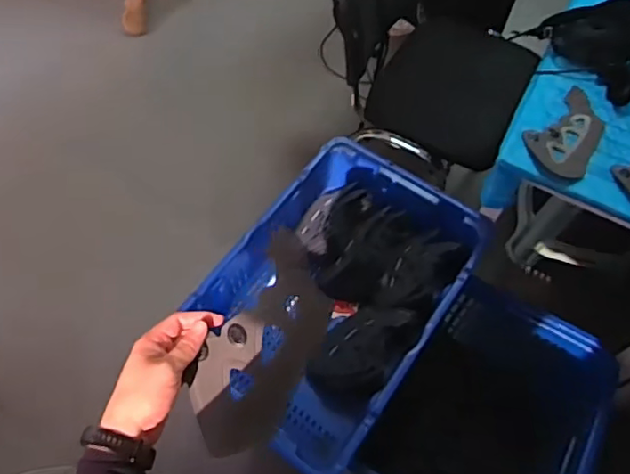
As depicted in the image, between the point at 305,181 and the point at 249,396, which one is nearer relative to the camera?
the point at 249,396

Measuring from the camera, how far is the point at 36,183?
2.127 m

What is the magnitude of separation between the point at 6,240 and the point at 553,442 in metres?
1.808

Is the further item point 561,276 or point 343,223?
point 561,276

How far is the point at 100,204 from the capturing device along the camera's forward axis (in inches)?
85.78

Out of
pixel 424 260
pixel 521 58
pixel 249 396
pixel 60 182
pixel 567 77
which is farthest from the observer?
pixel 60 182

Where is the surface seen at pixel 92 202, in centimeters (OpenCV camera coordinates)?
(-86.1, -13.3, 216.8)

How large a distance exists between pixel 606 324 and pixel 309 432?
3.404 ft

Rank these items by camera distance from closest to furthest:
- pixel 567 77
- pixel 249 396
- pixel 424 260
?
pixel 249 396
pixel 567 77
pixel 424 260

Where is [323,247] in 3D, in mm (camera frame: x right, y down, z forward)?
(13, 21, 1418)

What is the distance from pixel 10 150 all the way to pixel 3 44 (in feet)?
1.413

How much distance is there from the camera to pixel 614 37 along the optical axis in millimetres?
1437

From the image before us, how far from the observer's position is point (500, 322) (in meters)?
1.622

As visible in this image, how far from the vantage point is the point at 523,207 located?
1.987 m

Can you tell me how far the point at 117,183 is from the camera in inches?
87.34

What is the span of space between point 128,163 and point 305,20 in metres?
0.875

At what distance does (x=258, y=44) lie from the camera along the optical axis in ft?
7.261

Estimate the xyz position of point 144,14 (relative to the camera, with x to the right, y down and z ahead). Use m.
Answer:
(-0.741, -0.962, 2.420)

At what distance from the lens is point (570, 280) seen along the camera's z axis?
1.923 metres

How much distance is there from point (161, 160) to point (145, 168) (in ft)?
0.232

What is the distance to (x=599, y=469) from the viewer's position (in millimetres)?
1520

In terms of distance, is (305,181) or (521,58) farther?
(521,58)

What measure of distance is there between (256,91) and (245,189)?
383 mm
